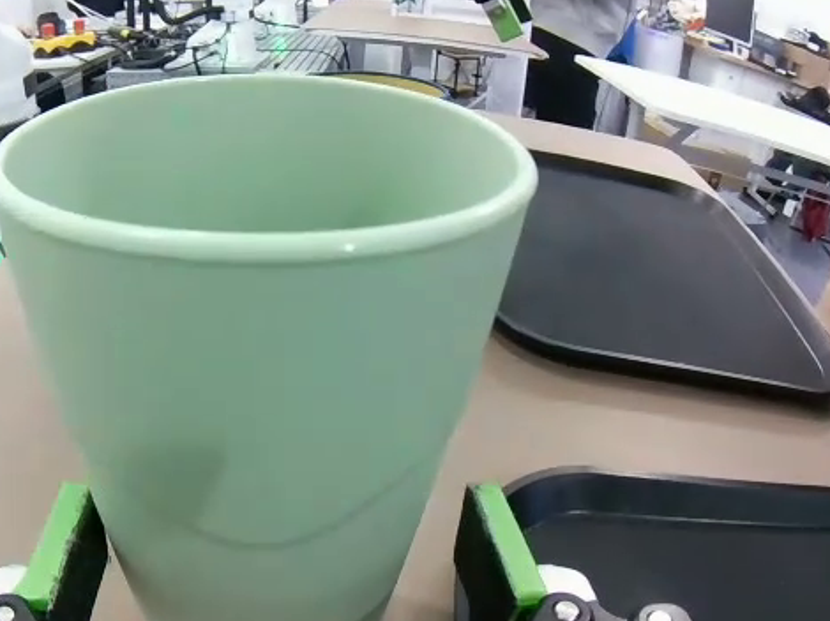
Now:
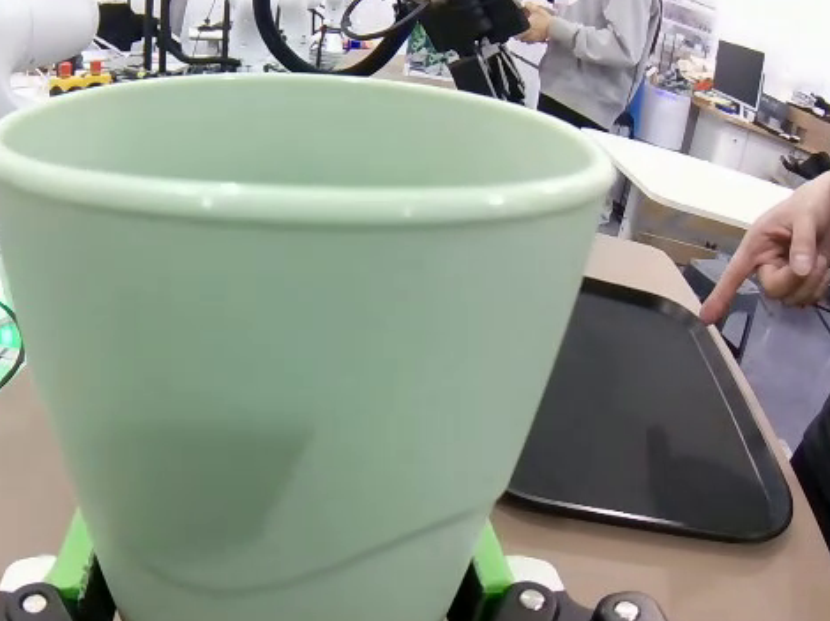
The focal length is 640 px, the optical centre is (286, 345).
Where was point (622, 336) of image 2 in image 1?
[640, 214]
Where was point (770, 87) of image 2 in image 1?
[763, 24]
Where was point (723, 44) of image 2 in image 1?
out of view
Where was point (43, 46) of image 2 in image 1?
out of view
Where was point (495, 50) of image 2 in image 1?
out of view
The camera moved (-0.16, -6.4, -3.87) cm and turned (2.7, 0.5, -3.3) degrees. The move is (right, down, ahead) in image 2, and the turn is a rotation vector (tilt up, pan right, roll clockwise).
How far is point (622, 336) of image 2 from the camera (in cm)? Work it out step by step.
Same point in image 1: (640, 214)
Lens distortion: too large to triangulate
Estimated depth: about 53.6 cm
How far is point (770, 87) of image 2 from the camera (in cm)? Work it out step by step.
Same point in image 1: (763, 24)
Lens distortion: too large to triangulate
Estimated depth: about 328.3 cm
